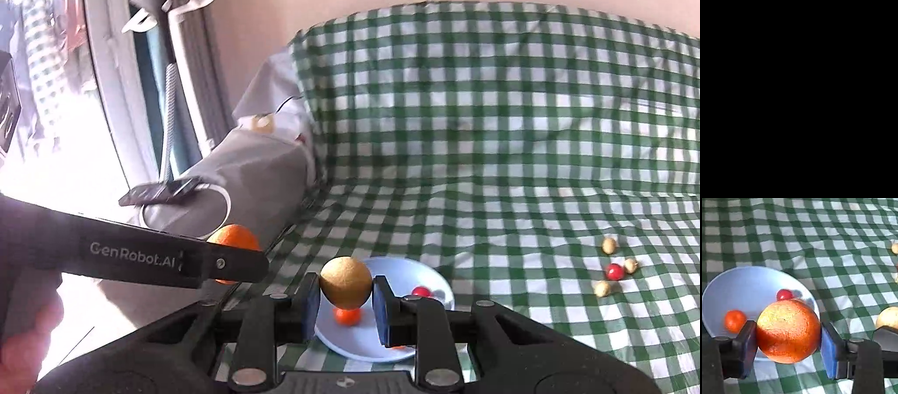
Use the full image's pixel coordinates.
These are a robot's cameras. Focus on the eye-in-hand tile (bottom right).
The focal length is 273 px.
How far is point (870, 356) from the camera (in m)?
0.09
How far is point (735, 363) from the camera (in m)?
0.10
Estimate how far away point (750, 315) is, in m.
0.43
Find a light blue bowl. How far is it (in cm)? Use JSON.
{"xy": [738, 289], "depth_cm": 46.5}
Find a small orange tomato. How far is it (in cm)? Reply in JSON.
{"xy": [734, 320], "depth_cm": 39.0}
